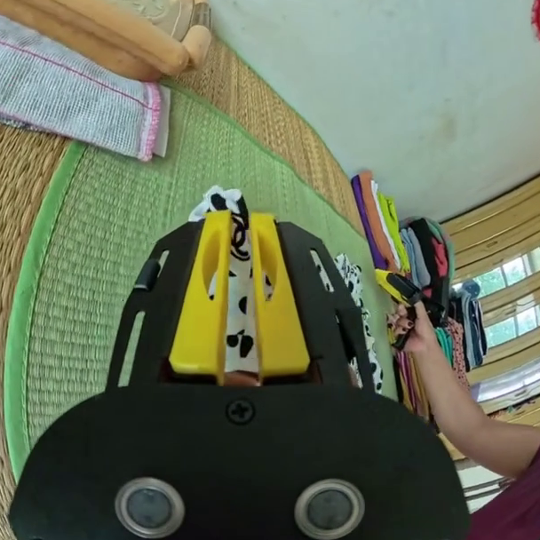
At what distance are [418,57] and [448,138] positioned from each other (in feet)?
1.648

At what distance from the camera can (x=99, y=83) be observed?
5.59 inches

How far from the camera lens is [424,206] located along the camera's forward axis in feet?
4.822

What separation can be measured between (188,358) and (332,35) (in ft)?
2.287

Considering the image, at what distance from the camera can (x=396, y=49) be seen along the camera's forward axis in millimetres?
451

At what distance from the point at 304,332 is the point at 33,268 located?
0.545 feet

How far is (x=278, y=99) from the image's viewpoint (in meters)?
0.568

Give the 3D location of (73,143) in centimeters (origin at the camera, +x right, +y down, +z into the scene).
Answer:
(-16.1, -9.7, 14.4)

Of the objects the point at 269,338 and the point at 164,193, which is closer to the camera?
the point at 269,338

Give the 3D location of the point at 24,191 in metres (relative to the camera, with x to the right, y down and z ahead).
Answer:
(-0.170, -0.046, 0.113)

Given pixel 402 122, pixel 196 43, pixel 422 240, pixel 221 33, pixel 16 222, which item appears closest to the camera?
pixel 16 222

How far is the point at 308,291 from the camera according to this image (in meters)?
0.087

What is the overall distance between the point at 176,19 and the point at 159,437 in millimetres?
463

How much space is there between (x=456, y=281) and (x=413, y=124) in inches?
56.68

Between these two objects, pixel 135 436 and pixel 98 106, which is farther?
pixel 98 106

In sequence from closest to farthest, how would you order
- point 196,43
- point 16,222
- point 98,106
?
point 16,222
point 98,106
point 196,43

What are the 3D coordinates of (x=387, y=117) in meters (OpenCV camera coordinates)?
(0.424, -0.497, 0.705)

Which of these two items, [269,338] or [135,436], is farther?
[269,338]

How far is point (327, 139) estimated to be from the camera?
79.3 centimetres

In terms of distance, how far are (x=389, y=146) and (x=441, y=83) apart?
33.3cm

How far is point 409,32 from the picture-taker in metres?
0.396

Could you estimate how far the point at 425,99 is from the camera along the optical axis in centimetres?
63.0

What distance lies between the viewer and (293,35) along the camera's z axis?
41.3 centimetres
